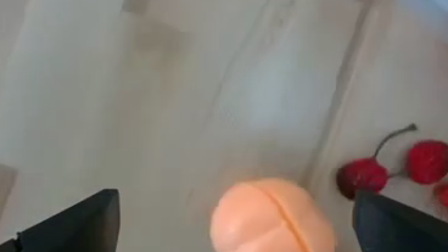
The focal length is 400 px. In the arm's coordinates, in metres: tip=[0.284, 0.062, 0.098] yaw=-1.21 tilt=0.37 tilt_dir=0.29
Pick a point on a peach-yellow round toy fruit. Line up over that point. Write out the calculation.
Peach-yellow round toy fruit: pixel (273, 234)
Spot straight below the gripper: (217, 179)
Offset right in the image: about 0.021 m
Offset up in the image: about -0.020 m
Image right, in the arm's axes = (cos(yaw), sin(yaw)) = (cos(-1.21), sin(-1.21)) = (0.353, -0.936)
Image up, in the arm's axes = (-sin(yaw), cos(yaw)) = (0.936, 0.353)
Move = offset right * image right + offset up * image up = 0.021 * (0.353, -0.936) + (-0.020) * (0.936, 0.353) = (-0.011, -0.027) m
New position = tip + move = (0.284, 0.062) + (-0.011, -0.027) = (0.273, 0.035) m
Distance to move = sqrt((-0.011)^2 + (-0.027)^2) = 0.029 m
Lined up already (within 0.02 m)? 0.029 >= 0.02, so no
